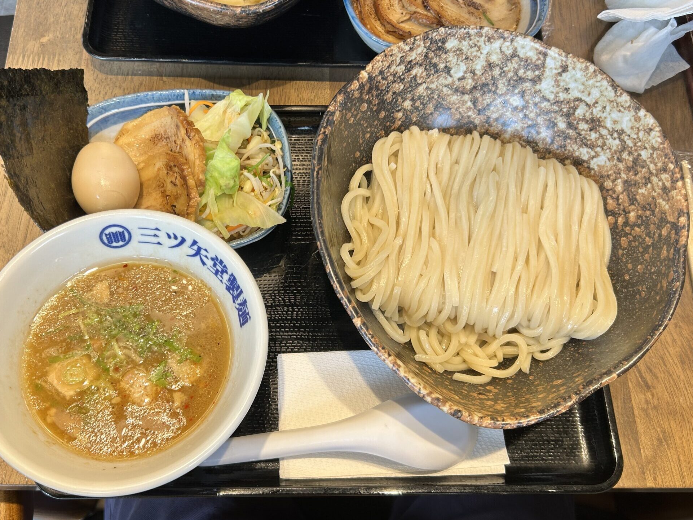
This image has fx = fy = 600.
What depth would a depth sensor at the camera report for pixel (379, 17)? Roughly is fine. Tell me briefly.
Somewhere near 48 centimetres.

Find the depth of the large ceramic noodle bowl at (497, 221). Roughly is fine. Tell me briefly.
Close to 40 centimetres.

The white ceramic soup bowl at (44, 282) is less than 50 centimetres from camera, true? (yes/no)
yes

Estimate how far the large ceramic noodle bowl at (497, 221) lies from the white ceramic spoon at (367, 435) in the physical scene. Roughly is fine. Tell me briefly.
16 centimetres

Between the black serving tray at (332, 328) and the white ceramic spoon, which is nearer the lens? Tell me briefly.
That's the white ceramic spoon.

Guess how far pixel (442, 313) is from the lens. Roughly is fine. Tell me briefly.
Roughly 38 centimetres from the viewpoint.

